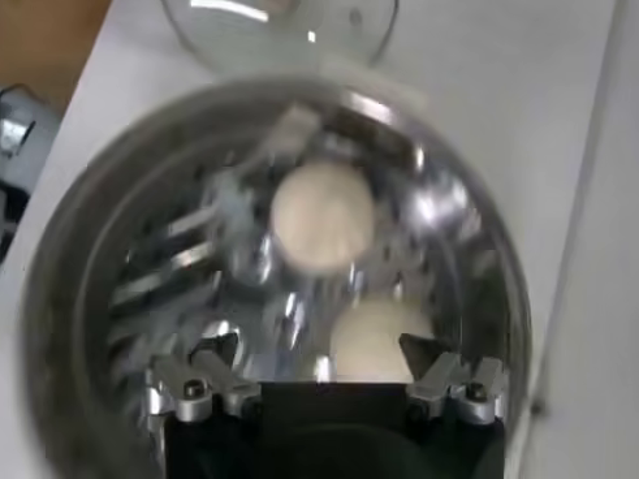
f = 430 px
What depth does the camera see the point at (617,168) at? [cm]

54.7 cm.

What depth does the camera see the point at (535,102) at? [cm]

It's 55.8 cm away.

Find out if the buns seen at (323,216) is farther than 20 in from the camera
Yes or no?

No.

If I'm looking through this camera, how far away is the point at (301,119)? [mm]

300 mm.

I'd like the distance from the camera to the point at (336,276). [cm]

It's 32.2 cm away.

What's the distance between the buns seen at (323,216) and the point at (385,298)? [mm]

Around 77 mm.

